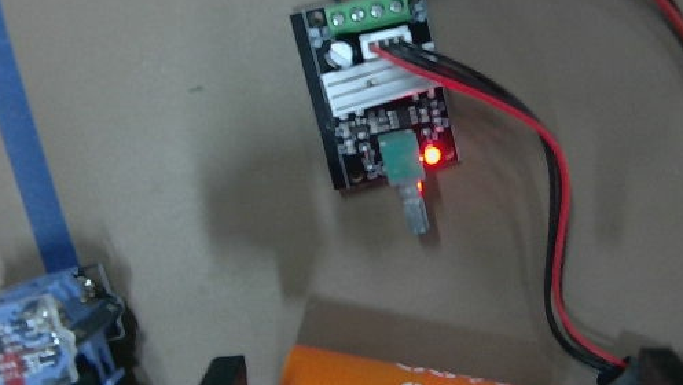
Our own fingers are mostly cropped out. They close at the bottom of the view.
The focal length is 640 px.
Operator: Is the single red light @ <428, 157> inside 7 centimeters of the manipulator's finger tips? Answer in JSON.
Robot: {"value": true}
